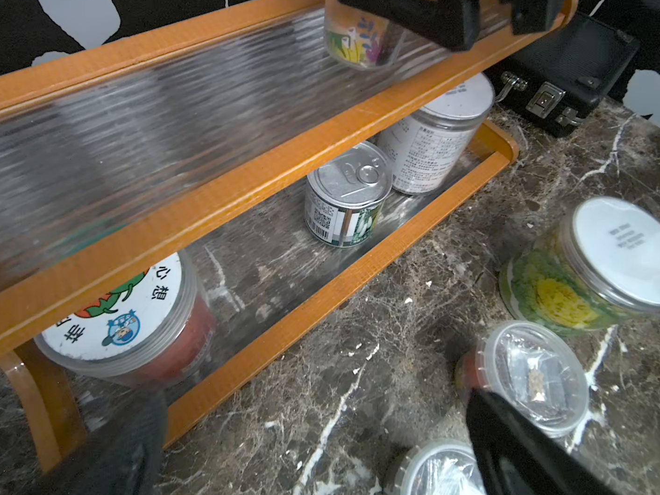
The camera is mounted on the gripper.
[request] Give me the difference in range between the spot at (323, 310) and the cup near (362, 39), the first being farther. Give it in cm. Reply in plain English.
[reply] By about 8.7 centimetres.
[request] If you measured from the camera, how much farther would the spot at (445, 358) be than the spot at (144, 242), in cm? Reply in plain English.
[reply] About 15.7 centimetres further away.
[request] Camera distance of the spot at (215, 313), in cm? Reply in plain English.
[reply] 27.9 centimetres.
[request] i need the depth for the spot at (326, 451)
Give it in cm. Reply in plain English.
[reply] Close to 24.5 centimetres.
